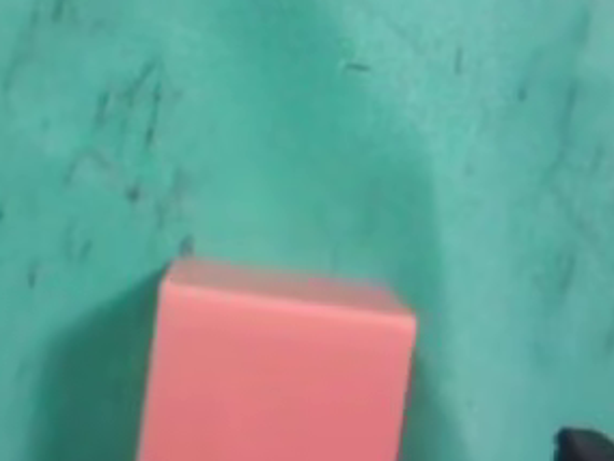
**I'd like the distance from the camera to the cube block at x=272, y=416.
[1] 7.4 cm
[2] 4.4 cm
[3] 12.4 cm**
3

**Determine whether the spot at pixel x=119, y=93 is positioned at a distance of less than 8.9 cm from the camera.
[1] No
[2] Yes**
1

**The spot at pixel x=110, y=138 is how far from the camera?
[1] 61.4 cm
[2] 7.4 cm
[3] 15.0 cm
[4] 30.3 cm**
3

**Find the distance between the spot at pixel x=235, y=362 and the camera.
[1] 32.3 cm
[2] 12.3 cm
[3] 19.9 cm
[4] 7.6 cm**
2

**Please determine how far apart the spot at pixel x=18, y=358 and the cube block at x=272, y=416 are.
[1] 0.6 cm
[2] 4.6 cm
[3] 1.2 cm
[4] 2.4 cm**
2

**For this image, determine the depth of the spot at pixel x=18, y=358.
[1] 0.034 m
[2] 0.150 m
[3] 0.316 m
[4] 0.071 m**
2

